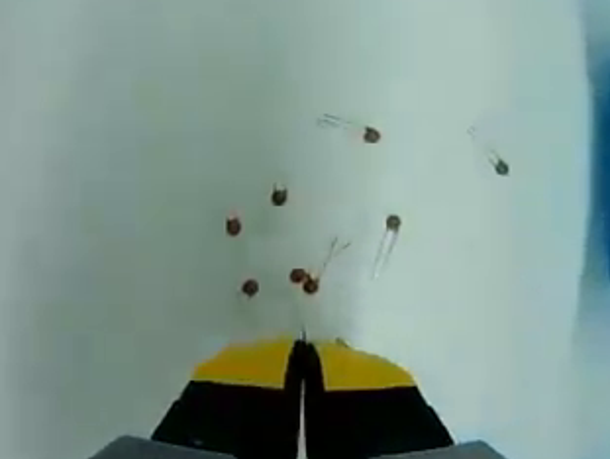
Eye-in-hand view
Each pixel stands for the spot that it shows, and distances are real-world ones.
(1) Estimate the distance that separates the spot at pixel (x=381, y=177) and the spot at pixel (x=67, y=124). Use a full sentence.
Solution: From the spot at pixel (x=381, y=177) to the spot at pixel (x=67, y=124) it is 0.123 m.
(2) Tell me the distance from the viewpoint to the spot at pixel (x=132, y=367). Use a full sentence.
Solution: The spot at pixel (x=132, y=367) sits 0.139 m from the camera.
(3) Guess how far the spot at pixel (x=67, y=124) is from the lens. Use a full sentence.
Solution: The image puts the spot at pixel (x=67, y=124) at a depth of 0.142 m.
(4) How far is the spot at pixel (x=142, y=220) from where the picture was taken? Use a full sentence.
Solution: In this image, the depth of the spot at pixel (x=142, y=220) is roughly 0.141 m.
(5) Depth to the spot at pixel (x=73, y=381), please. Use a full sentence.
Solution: The spot at pixel (x=73, y=381) is at a depth of 0.138 m.
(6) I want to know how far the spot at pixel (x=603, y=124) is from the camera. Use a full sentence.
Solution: The spot at pixel (x=603, y=124) appears at a camera distance of 0.146 m.
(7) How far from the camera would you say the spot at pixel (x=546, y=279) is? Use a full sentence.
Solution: The depth at the spot at pixel (x=546, y=279) is 0.144 m.
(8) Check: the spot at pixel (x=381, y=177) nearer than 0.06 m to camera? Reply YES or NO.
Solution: NO
